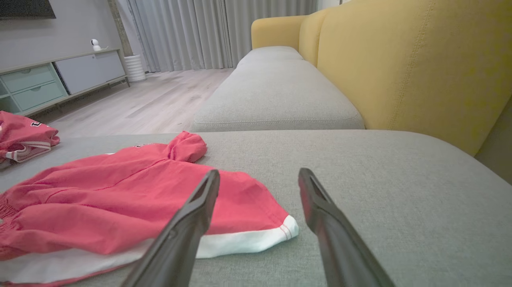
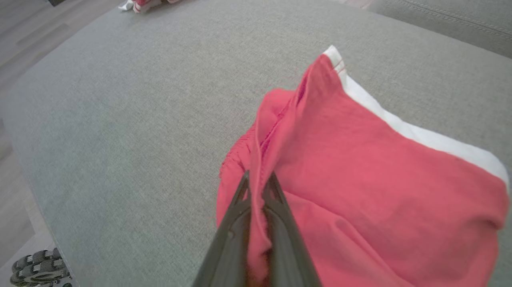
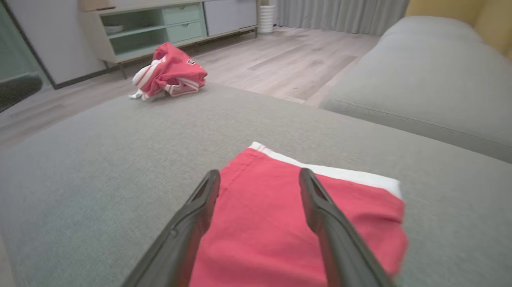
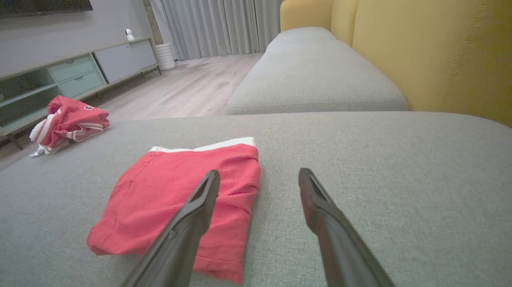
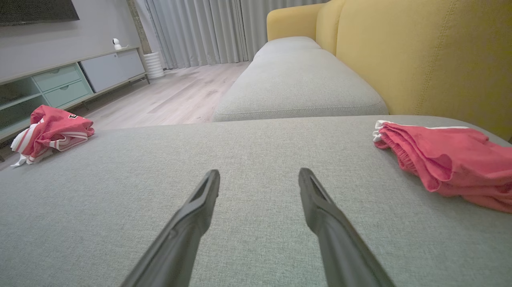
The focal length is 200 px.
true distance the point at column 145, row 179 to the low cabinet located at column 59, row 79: 2273 mm.
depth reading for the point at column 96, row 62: 2022 mm.
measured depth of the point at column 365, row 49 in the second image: 214 mm.
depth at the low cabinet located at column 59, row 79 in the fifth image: 1703 mm.
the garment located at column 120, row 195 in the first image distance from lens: 236 mm.
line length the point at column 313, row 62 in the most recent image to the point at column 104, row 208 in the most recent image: 981 mm.
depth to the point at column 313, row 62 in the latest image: 934 mm.
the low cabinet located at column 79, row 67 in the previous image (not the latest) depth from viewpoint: 1785 mm.
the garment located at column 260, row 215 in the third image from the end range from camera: 162 mm.
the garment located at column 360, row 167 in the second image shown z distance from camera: 150 mm.
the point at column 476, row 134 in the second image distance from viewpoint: 153 mm.
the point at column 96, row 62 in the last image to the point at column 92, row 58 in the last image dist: 57 mm.
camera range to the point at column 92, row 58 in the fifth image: 1980 mm.
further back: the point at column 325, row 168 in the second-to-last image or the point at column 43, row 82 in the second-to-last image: The point at column 43, row 82 in the second-to-last image.
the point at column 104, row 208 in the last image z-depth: 259 mm.
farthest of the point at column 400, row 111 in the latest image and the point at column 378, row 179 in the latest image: The point at column 400, row 111 in the latest image.
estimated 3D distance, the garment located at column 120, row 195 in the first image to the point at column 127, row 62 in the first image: 3366 mm.
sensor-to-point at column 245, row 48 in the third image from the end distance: 2384 mm.
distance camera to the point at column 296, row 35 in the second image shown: 239 mm.
